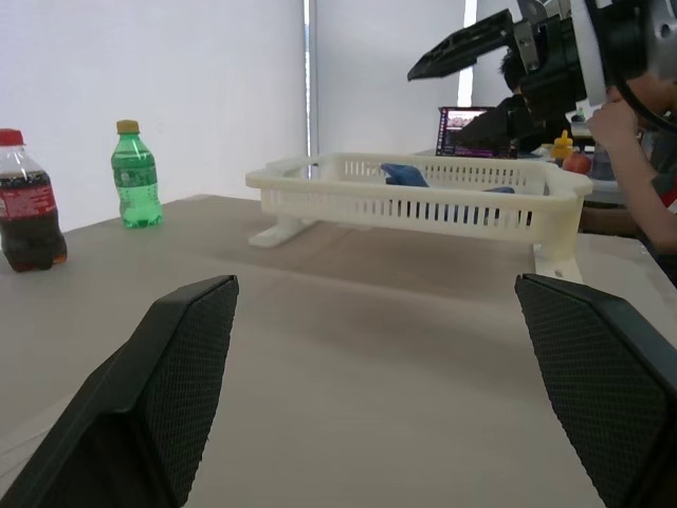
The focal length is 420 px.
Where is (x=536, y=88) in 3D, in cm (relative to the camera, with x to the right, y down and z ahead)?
(13.4, -11.4, 28.0)

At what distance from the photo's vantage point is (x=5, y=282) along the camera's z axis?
44.9cm

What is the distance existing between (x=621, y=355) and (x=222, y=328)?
0.076 metres

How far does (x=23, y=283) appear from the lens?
1.461 ft

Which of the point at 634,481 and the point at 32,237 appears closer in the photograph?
the point at 634,481

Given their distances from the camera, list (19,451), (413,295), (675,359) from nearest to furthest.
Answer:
(675,359), (19,451), (413,295)

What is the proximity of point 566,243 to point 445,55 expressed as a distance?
0.235 m

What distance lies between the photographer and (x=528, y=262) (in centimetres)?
46.5

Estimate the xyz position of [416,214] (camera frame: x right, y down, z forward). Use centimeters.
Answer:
(7.6, -4.1, 40.7)

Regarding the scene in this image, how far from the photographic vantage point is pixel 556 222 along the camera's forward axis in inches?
14.85

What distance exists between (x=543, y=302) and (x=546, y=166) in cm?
53.3

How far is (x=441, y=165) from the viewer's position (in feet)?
1.917

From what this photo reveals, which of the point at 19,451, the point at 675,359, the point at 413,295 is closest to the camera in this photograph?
the point at 675,359

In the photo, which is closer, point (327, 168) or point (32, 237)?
point (32, 237)

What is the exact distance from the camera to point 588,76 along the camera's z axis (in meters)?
0.260

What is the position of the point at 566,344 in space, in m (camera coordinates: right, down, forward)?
(0.045, 0.017, 0.082)

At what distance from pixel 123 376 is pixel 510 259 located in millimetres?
475

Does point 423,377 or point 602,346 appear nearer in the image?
point 602,346

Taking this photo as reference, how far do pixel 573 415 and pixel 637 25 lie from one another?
27.1 cm

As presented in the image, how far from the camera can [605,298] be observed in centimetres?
7.5

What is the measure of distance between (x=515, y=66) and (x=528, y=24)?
2.9cm

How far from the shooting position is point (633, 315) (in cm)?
7.1

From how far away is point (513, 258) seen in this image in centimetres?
47.7
